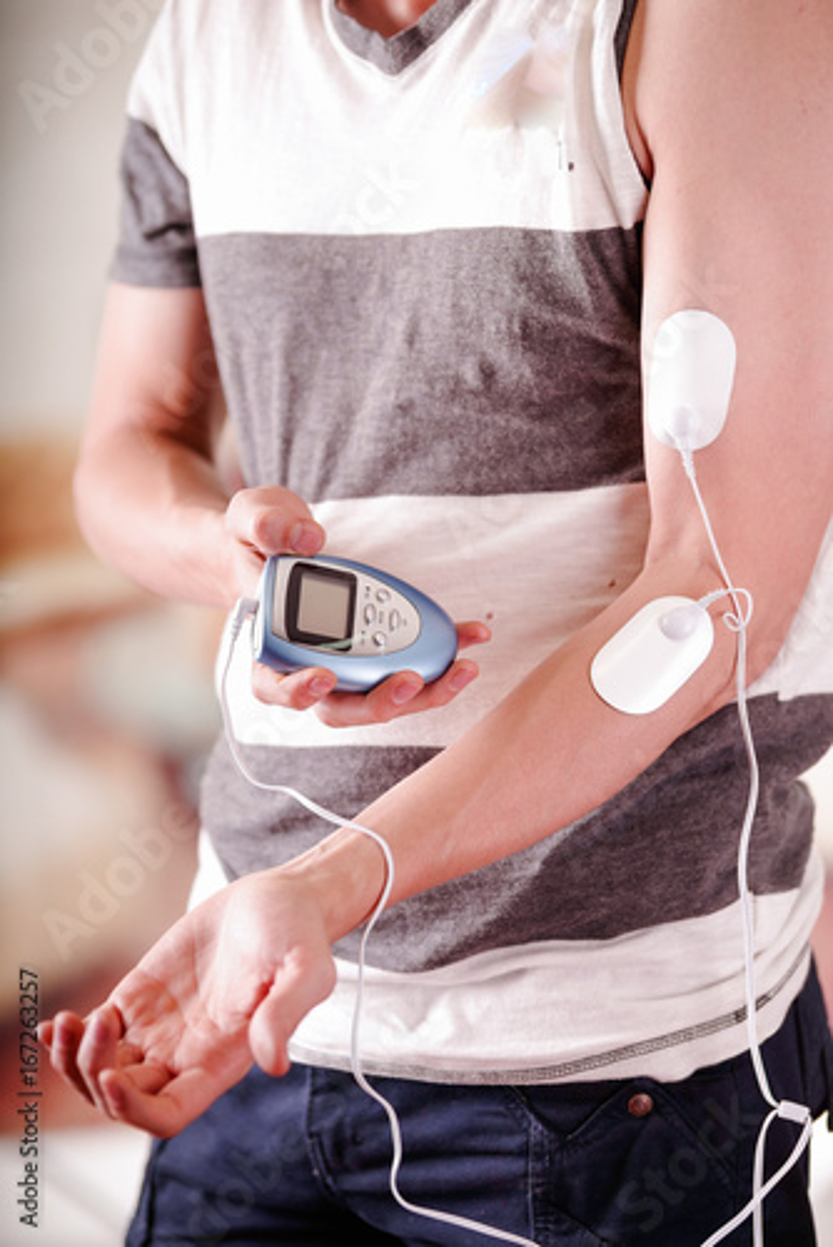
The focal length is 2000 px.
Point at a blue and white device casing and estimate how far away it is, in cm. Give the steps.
Position in the image: (347, 622)
Edge pixels: (258, 602), (455, 647)
Span in the image = sqrt((455 - 258)^2 + (647 - 602)^2) = 202 px
Real span: about 10.3 cm
Depth = focal length * real span / span in the image = 2000 * 10.3 / 202 = 102.0 cm
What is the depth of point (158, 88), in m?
1.22
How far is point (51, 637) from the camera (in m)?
1.33
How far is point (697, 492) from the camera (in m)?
1.01
